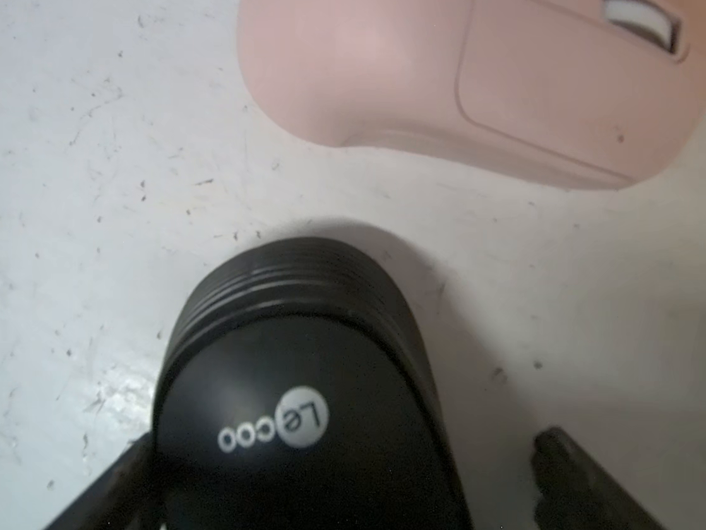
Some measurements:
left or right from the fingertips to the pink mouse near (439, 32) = Right.
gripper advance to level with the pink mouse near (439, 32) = 2.1 cm.
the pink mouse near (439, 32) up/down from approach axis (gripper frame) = Up: 8.0 cm.
